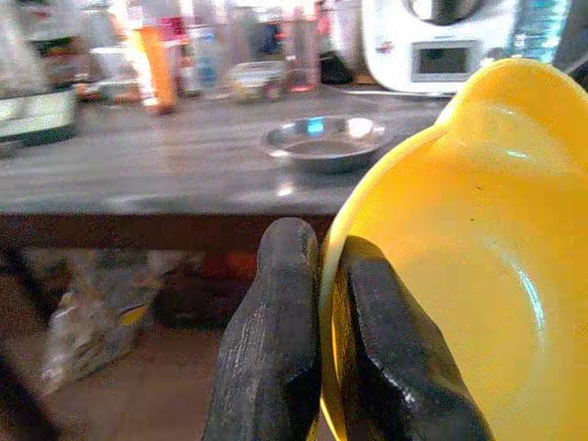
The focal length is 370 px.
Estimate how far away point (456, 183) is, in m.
0.135
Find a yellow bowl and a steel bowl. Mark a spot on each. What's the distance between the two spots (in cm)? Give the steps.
Yellow bowl: at (474, 207), depth ≈ 14.0 cm
Steel bowl: at (325, 144), depth ≈ 48.0 cm
Offset across the image ≈ 9.5 cm
Depth offset = 48.0 - 14.0 = 34.0 cm
Total distance = √(offset across the image² + depth offset²) = √(9.5² + 34.0²) = 35.3 cm
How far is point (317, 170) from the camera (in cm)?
42.0
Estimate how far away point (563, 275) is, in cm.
13.9
